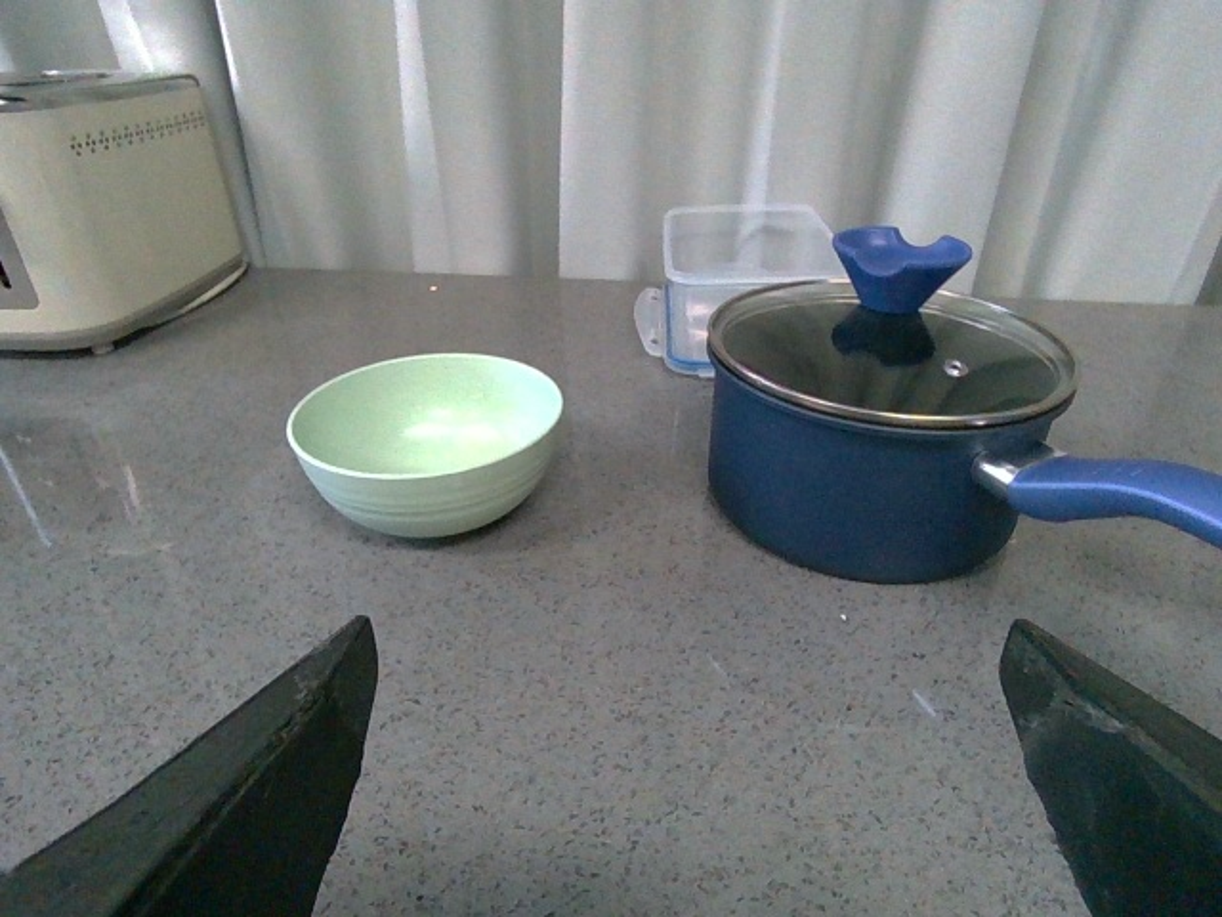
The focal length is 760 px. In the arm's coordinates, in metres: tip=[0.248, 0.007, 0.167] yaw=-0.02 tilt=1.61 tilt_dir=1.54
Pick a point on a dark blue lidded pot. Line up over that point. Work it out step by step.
Dark blue lidded pot: pixel (879, 430)
Spot straight below the gripper: below the picture
Offset right in the picture ≈ 0.097 m
Offset up in the picture ≈ 0.195 m
Picture right, in the arm's axes = (cos(yaw), sin(yaw)) = (cos(-0.02), sin(-0.02)) = (1.000, -0.020)
Picture up, in the arm's axes = (-sin(yaw), cos(yaw)) = (0.020, 1.000)
Move = offset right · picture right + offset up · picture up = 0.097 · (1.000, -0.020) + 0.195 · (0.020, 1.000) = (0.101, 0.193) m
Target = tip + move = (0.248, 0.007) + (0.101, 0.193) = (0.349, 0.200) m
Length of the move = √(0.101² + 0.193²) = 0.218 m
Lined up before the move (within 0.02 m)? 0.218 ≥ 0.02, so no
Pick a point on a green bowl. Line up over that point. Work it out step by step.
Green bowl: pixel (426, 442)
Spot straight below the gripper: below the picture
Offset right in the picture ≈ -0.116 m
Offset up in the picture ≈ 0.315 m
Picture right, in the arm's axes = (cos(yaw), sin(yaw)) = (cos(-0.02), sin(-0.02)) = (1.000, -0.020)
Picture up, in the arm's axes = (-sin(yaw), cos(yaw)) = (0.020, 1.000)
Move = offset right · picture right + offset up · picture up = -0.116 · (1.000, -0.020) + 0.315 · (0.020, 1.000) = (-0.110, 0.317) m
Target = tip + move = (0.248, 0.007) + (-0.110, 0.317) = (0.138, 0.324) m
Length of the move = √((-0.110)² + 0.317²) = 0.336 m
Lined up before the move (within 0.02 m)? 0.336 ≥ 0.02, so no
